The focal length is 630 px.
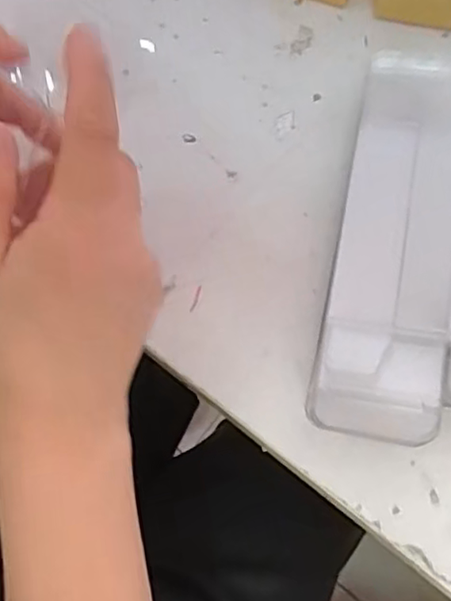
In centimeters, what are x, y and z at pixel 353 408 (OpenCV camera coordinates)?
(5.8, 4.9, 28.2)

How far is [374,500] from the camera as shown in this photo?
289 mm

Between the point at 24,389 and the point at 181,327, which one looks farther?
the point at 181,327

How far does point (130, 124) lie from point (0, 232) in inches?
6.93

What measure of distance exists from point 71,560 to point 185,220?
0.183 metres

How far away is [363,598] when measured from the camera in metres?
0.918

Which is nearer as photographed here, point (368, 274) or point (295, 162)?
point (368, 274)

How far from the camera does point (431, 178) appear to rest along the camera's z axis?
31.6cm

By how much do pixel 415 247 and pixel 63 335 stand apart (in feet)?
0.569

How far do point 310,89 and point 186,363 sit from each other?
0.182 meters

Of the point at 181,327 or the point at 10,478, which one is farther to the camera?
the point at 181,327

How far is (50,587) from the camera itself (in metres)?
0.242

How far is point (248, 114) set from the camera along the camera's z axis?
0.371m

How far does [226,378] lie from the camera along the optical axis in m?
0.317

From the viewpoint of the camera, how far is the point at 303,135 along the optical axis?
0.368 m

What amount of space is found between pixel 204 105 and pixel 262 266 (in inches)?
4.40

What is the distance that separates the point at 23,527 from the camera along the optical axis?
9.56 inches

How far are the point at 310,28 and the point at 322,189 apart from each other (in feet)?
0.392

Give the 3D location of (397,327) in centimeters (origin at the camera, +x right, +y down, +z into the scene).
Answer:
(8.1, 1.2, 29.2)

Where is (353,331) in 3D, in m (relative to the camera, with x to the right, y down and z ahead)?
(0.060, 0.015, 0.295)

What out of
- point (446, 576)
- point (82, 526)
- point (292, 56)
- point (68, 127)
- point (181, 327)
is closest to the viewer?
point (68, 127)

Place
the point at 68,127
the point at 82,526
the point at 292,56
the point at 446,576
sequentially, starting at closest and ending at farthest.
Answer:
the point at 68,127
the point at 82,526
the point at 446,576
the point at 292,56

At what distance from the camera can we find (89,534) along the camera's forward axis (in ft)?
0.810
